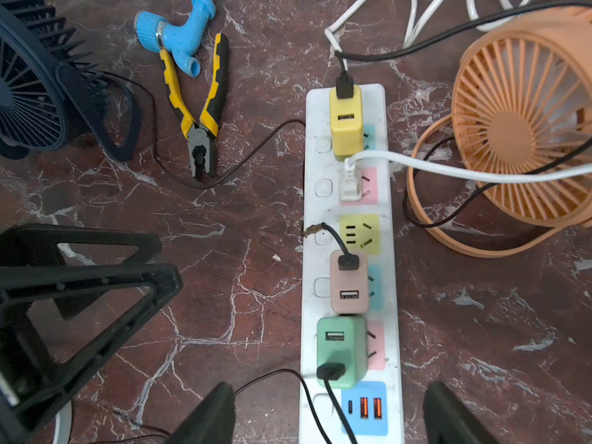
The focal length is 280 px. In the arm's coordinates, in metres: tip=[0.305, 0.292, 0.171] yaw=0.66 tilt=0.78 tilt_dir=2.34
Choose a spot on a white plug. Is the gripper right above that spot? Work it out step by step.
White plug: at (349, 185)
Going straight down, the gripper lands at: (343, 371)
Gap right in the picture ≈ 0.004 m
Gap up in the picture ≈ 0.131 m
Picture right, in the arm's axes = (cos(yaw), sin(yaw)) = (cos(0.66), sin(0.66)) = (0.790, 0.613)
Picture up, in the arm's axes = (-sin(yaw), cos(yaw)) = (-0.613, 0.790)
Move = gap right × picture right + gap up × picture up = 0.004 × (0.790, 0.613) + 0.131 × (-0.613, 0.790) = (-0.077, 0.106) m
Goal = tip + move = (0.305, 0.292) + (-0.077, 0.106) = (0.228, 0.398) m
Length of the move = √((-0.077)² + 0.106²) = 0.131 m
Lined up (within 0.02 m)? 0.131 ≥ 0.02, so no
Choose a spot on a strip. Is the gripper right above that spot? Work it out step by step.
Strip: at (393, 303)
Going straight down, the gripper lands at: (343, 371)
Gap right in the picture ≈ 0.037 m
Gap up in the picture ≈ 0.042 m
Picture right, in the arm's axes = (cos(yaw), sin(yaw)) = (cos(0.66), sin(0.66)) = (0.790, 0.613)
Picture up, in the arm's axes = (-sin(yaw), cos(yaw)) = (-0.613, 0.790)
Move = gap right × picture right + gap up × picture up = 0.037 × (0.790, 0.613) + 0.042 × (-0.613, 0.790) = (0.003, 0.056) m
Goal = tip + move = (0.305, 0.292) + (0.003, 0.056) = (0.308, 0.348) m
Length of the move = √(0.003² + 0.056²) = 0.056 m
Lined up (within 0.02 m)? 0.056 ≥ 0.02, so no
